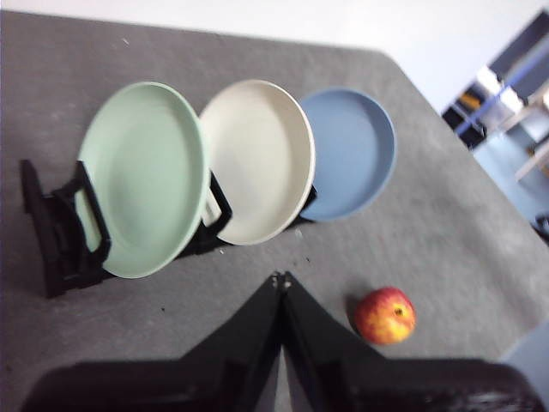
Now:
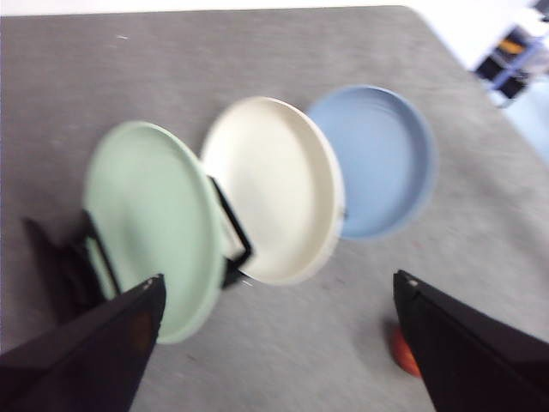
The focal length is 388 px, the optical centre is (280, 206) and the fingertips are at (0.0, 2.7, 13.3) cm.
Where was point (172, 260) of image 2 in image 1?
[157, 209]
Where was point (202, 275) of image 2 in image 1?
[182, 222]
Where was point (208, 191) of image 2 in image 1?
[202, 144]
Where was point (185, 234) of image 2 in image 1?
[172, 184]
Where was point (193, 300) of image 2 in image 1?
[170, 244]
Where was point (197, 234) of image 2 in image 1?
[184, 182]
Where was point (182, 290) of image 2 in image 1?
[162, 236]
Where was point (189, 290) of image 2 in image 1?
[168, 236]
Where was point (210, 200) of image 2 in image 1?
[202, 152]
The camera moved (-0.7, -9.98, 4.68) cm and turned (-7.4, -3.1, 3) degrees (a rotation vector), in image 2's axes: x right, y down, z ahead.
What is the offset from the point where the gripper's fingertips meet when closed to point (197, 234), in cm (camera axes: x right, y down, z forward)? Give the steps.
In image 1: (184, 182)
Lens distortion: small
With the camera's turn undone = (184, 182) rotated by (7.4, 3.1, -3) degrees = (202, 136)
Parallax in y = 136 − 234 = -98 px
Pixels from centre = 136 − 206 = -70 px
Depth = (focal length × move down − pixels from centre × move ahead) / parallax = (388 × (-9.98) − (-70) × 4.68) / (-98) = (-3872.24 − (-327.6)) / (-98) = -3544.64 / (-98) = 36.2 cm
Right of the camera = (x − centre x) × depth / focal length = (197 − 280) × 36.2 / 388 = -7.7 cm
Down from the camera = (y − centre y) × depth / focal length = (234 − 206) × 36.2 / 388 = 2.6 cm
Offset = (right, down, depth) − fingertips = (-7.7, 2.6, 36.2) − (0.0, 2.7, 13.3) = (-7.7, -0.1, 22.9) cm
Between the fingers? no
